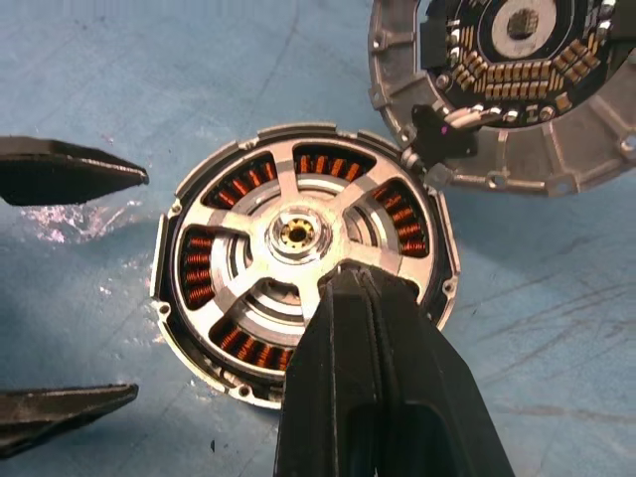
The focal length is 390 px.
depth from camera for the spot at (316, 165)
139 mm.
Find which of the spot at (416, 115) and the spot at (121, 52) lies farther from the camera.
The spot at (121, 52).
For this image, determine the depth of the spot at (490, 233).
154 mm.
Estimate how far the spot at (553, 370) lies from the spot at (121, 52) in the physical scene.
247 mm.
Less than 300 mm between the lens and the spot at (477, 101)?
Yes.
